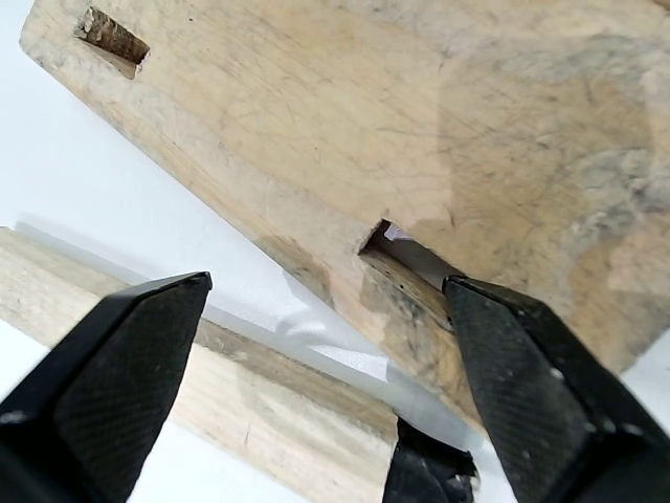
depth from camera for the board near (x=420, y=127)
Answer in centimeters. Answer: 9.2
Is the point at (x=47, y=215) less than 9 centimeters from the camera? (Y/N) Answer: N
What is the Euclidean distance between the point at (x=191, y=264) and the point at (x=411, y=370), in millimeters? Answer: 100
